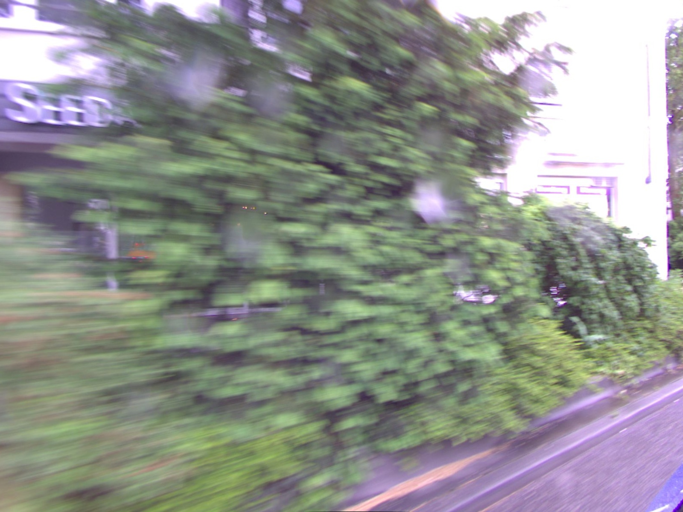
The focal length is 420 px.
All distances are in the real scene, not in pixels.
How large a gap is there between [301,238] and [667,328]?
5.37 m

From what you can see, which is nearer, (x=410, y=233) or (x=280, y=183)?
(x=280, y=183)

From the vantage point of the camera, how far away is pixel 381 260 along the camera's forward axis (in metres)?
2.57

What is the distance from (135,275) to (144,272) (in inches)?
2.3

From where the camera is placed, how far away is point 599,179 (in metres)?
10.4

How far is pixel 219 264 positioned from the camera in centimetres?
228

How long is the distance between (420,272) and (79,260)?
1976 mm

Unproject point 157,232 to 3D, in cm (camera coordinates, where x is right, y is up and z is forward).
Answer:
(-91, 11, 214)

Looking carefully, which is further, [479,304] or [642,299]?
[479,304]

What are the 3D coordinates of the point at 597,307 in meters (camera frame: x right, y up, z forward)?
(2.84, -0.55, 4.60)

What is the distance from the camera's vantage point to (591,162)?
33.2 ft

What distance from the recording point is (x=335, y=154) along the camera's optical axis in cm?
264

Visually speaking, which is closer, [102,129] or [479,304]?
[102,129]

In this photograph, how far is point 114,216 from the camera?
6.93ft

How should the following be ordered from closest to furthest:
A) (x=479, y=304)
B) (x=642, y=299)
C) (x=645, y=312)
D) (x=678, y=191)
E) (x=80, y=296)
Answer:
(x=80, y=296)
(x=642, y=299)
(x=645, y=312)
(x=479, y=304)
(x=678, y=191)

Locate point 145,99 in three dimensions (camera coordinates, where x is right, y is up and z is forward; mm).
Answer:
(-1054, 812, 2317)

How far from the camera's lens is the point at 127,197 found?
215cm

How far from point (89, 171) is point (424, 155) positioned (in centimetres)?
202

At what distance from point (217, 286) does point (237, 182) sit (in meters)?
0.53

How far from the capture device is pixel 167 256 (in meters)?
2.01

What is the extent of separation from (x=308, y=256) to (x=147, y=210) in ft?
2.69

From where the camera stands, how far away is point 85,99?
260 centimetres

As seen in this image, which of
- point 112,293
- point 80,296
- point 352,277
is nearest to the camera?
point 112,293
